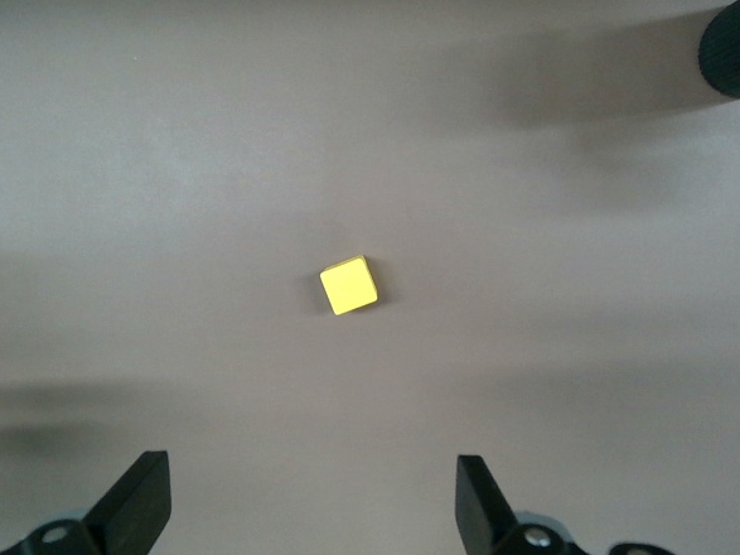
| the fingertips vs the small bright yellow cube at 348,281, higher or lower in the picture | Lower |
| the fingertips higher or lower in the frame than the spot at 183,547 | Higher |
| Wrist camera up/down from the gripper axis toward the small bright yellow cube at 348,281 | Up |
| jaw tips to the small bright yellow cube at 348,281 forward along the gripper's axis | 14 inches |
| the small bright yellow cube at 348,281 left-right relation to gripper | Right |
